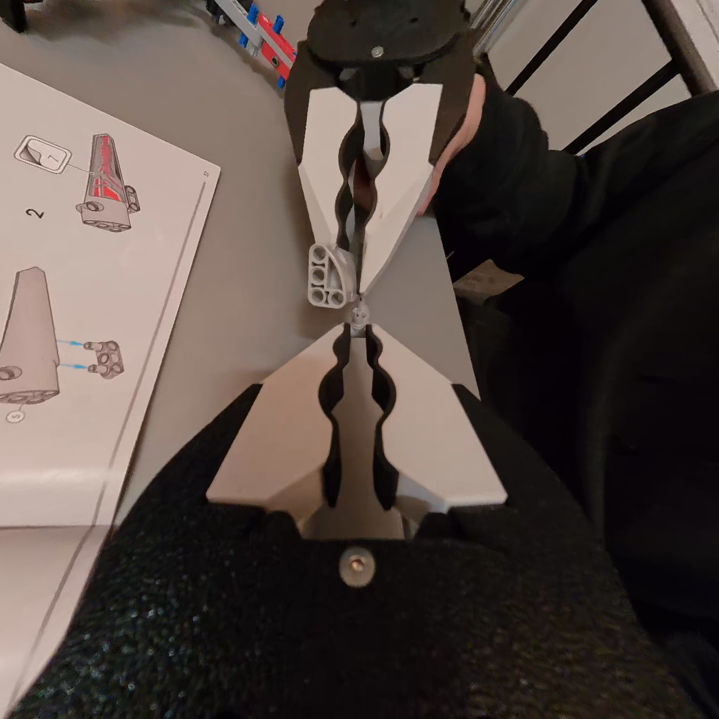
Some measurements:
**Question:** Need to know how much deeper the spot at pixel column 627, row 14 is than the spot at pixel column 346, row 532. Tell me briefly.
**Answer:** 181.5 cm more distance.

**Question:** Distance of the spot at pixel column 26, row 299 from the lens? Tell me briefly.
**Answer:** I'd say 12.2 cm.

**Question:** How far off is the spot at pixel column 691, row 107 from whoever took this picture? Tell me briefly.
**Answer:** Roughly 25.6 cm from the viewpoint.

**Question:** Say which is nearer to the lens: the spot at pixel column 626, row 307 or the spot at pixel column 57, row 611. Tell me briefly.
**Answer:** Should be the spot at pixel column 57, row 611.

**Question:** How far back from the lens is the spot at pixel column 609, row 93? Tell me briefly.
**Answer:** The spot at pixel column 609, row 93 sits about 208.2 cm away.

